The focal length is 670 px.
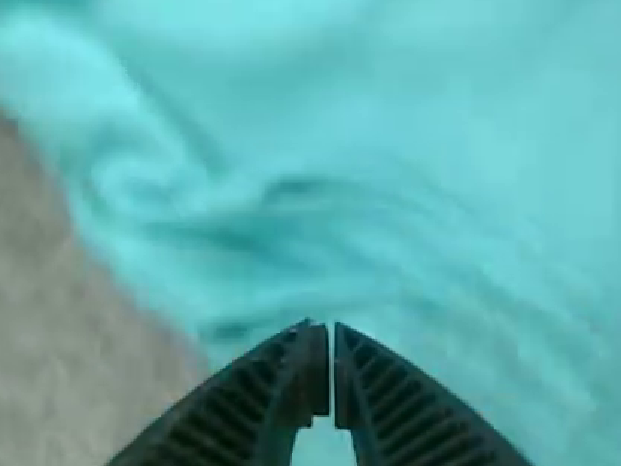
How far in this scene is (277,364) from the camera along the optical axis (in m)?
0.119

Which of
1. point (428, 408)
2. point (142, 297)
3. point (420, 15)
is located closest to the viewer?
point (428, 408)

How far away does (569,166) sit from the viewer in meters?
0.151

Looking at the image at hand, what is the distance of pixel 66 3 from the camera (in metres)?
0.146

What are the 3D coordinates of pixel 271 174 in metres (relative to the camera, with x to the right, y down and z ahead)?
(-0.009, -0.013, 0.153)

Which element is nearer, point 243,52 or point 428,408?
point 428,408

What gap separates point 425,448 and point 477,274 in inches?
2.79

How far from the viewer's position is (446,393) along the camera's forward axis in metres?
0.107

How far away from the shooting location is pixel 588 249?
15.5 cm

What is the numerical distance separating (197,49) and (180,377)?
0.280ft

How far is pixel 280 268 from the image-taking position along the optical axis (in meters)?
0.162

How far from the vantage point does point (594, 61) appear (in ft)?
0.476

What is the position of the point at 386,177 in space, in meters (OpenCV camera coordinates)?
(0.017, -0.013, 0.154)

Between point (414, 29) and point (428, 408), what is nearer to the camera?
point (428, 408)

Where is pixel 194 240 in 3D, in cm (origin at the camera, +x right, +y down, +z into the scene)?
(-2.7, 0.2, 16.0)

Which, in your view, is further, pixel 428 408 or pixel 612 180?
pixel 612 180

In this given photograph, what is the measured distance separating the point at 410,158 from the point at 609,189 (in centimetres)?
4.6

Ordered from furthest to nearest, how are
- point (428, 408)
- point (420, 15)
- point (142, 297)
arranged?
1. point (142, 297)
2. point (420, 15)
3. point (428, 408)

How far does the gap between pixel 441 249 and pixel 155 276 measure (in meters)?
0.068

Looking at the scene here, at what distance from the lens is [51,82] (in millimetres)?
147

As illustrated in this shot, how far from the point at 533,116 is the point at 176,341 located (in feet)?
0.344

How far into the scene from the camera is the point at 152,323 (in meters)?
0.177
